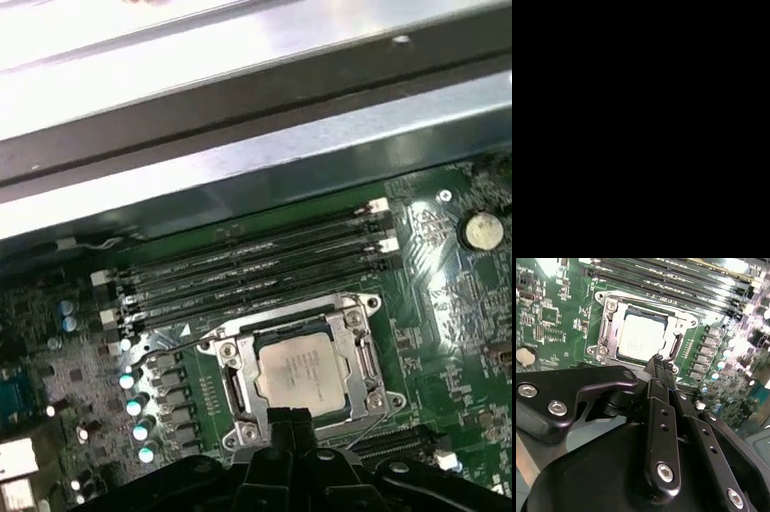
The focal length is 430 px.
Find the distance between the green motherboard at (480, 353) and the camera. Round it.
About 23 cm.
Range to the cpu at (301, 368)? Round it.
About 22 cm.
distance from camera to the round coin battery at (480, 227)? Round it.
About 22 cm.
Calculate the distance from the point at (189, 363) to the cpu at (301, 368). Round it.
About 6 cm.
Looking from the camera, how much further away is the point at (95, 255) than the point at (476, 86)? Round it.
About 15 cm.
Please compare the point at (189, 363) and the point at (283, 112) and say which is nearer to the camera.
The point at (283, 112).
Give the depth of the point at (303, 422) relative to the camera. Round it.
About 14 cm.
